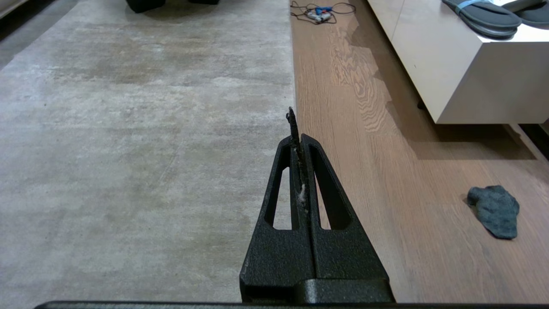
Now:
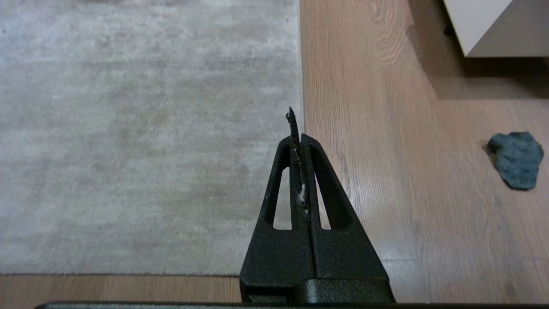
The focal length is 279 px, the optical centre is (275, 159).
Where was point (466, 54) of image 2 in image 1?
[435, 121]
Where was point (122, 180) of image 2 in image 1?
[130, 230]
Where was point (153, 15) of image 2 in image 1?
[172, 92]
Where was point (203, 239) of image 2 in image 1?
[204, 287]
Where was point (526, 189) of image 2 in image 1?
[510, 238]
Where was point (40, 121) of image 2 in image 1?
[63, 176]
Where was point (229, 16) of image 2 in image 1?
[236, 93]
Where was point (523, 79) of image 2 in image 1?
[490, 143]
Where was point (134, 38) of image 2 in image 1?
[154, 110]
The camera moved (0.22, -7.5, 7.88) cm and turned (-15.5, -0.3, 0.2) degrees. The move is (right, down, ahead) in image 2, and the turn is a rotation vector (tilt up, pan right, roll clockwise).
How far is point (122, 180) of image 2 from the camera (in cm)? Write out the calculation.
Same point in image 1: (130, 230)
Lens distortion: small
Without the rotation = (130, 230) rotated by (15.5, 0.3, -0.2) degrees = (136, 153)
Disparity in y = 153 - 180 = -27 px
Pixels from centre = 153 - 159 = -6 px
Depth = (focal length * move down - pixels from centre * move ahead) / disparity = (279 * (-7.5) - (-6) * 7.88) / (-27) = (-2092.5 - (-47.28)) / (-27) = -2045.22 / (-27) = 75.7 cm
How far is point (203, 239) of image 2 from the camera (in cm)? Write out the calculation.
Same point in image 1: (204, 287)
Lens distortion: small
Without the rotation = (204, 287) rotated by (15.5, 0.3, -0.2) degrees = (211, 204)
Disparity in y = 204 - 239 = -35 px
Pixels from centre = 204 - 159 = 45 px
Depth = (focal length * move down - pixels from centre * move ahead) / disparity = (279 * (-7.5) - 45 * 7.88) / (-35) = (-2092.5 - 354.6) / (-35) = -2447.1 / (-35) = 69.9 cm
